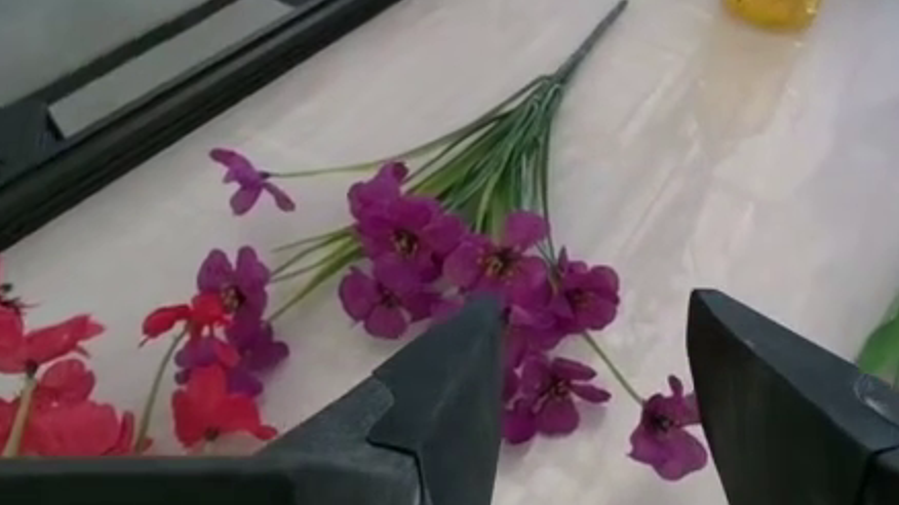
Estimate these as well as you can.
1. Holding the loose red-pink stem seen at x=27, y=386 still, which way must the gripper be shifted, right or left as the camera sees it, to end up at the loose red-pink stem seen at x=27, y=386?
Left.
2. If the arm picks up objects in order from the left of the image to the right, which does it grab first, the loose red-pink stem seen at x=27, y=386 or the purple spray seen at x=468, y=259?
The loose red-pink stem.
